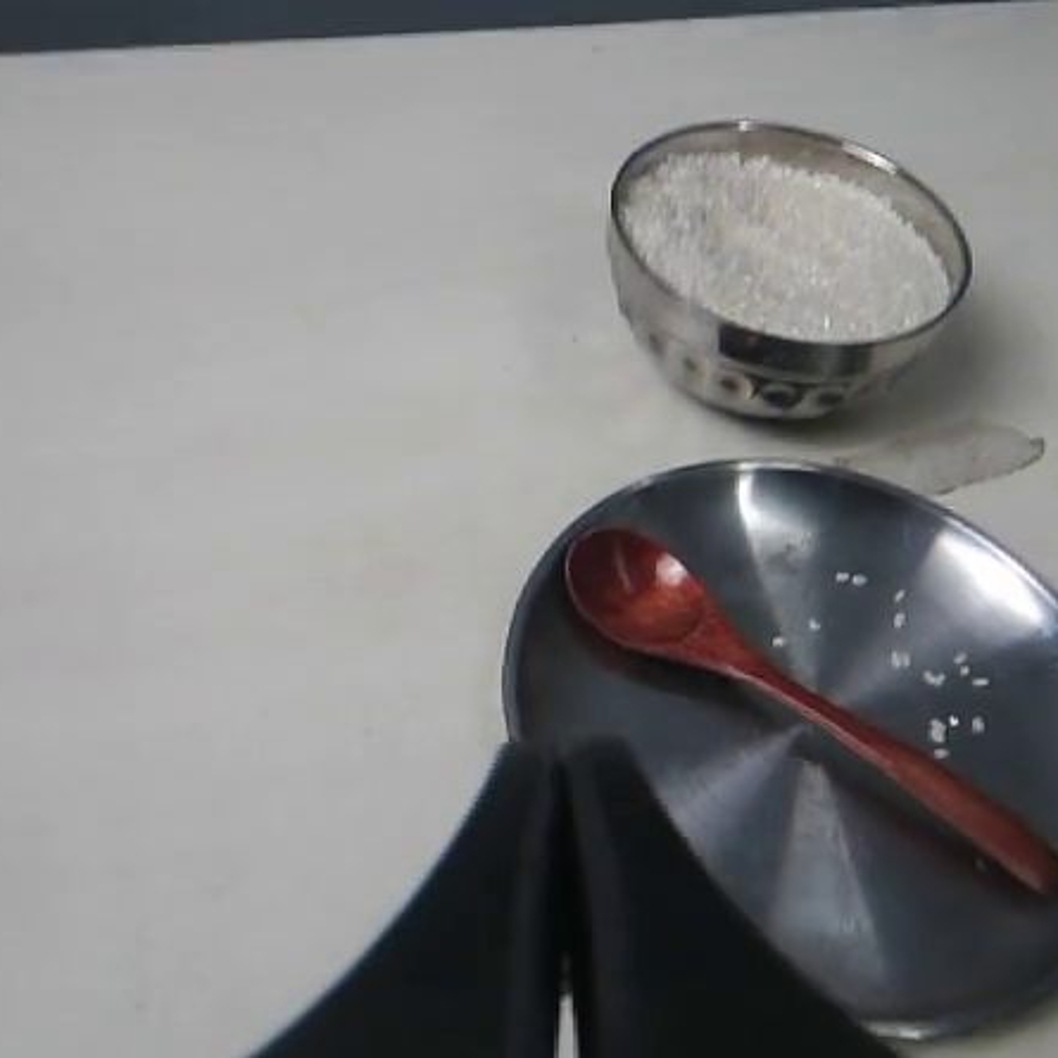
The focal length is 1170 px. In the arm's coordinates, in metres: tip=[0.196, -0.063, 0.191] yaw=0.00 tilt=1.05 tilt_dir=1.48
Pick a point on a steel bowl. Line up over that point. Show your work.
Steel bowl: at (740, 369)
Where the gripper would land: below the image
Error right in the image: about 0.095 m
Error up in the image: about 0.260 m
Image right, in the arm's axes = (cos(yaw), sin(yaw)) = (cos(0.00), sin(0.00)) = (1.000, 0.000)
Image up, in the arm's axes = (-sin(yaw), cos(yaw)) = (0.000, 1.000)
Move = error right * image right + error up * image up = 0.095 * (1.000, 0.000) + 0.260 * (0.000, 1.000) = (0.095, 0.260) m
New position = tip + move = (0.196, -0.063) + (0.095, 0.260) = (0.291, 0.197) m
Distance to move = sqrt(0.095^2 + 0.260^2) = 0.277 m
Lined up before moving (within 0.02 m)? 0.277 >= 0.02, so no
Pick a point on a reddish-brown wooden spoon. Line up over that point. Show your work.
Reddish-brown wooden spoon: at (635, 593)
Where the gripper would land: below the image
Error right in the image: about 0.060 m
Error up in the image: about 0.181 m
Image right, in the arm's axes = (cos(yaw), sin(yaw)) = (cos(0.00), sin(0.00)) = (1.000, 0.000)
Image up, in the arm's axes = (-sin(yaw), cos(yaw)) = (0.000, 1.000)
Move = error right * image right + error up * image up = 0.060 * (1.000, 0.000) + 0.181 * (0.000, 1.000) = (0.060, 0.181) m
New position = tip + move = (0.196, -0.063) + (0.060, 0.181) = (0.256, 0.118) m
Distance to move = sqrt(0.060^2 + 0.181^2) = 0.191 m
Lined up before moving (within 0.02 m)? 0.191 >= 0.02, so no
